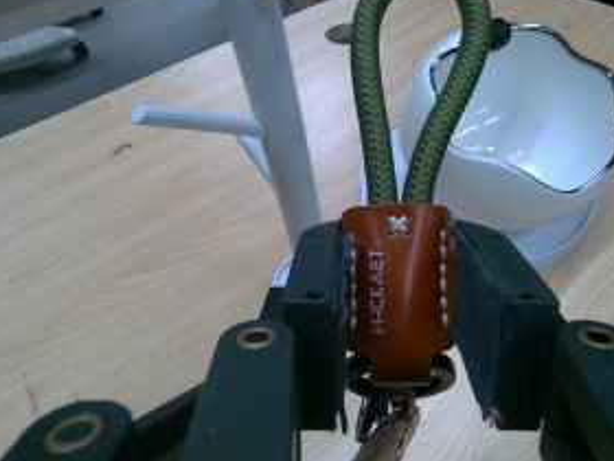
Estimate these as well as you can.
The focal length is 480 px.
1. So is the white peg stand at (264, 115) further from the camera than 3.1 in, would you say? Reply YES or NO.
YES
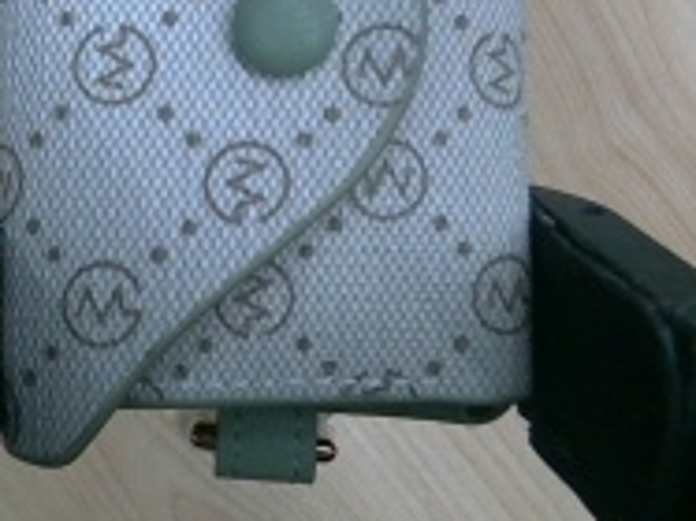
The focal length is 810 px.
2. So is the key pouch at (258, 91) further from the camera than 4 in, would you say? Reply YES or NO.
NO
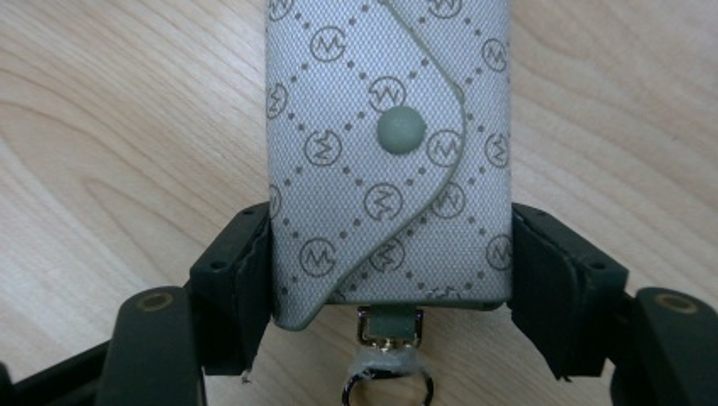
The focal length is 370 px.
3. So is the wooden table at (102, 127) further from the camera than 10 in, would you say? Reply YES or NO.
NO
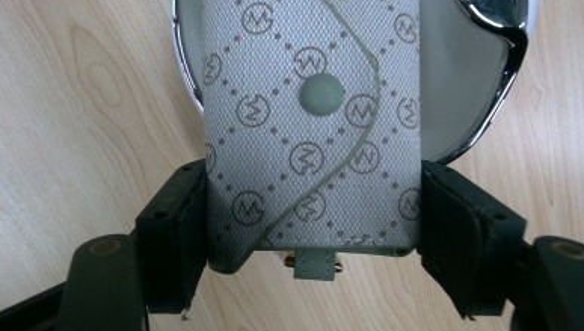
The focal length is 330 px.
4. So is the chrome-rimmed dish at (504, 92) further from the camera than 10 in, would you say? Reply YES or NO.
NO
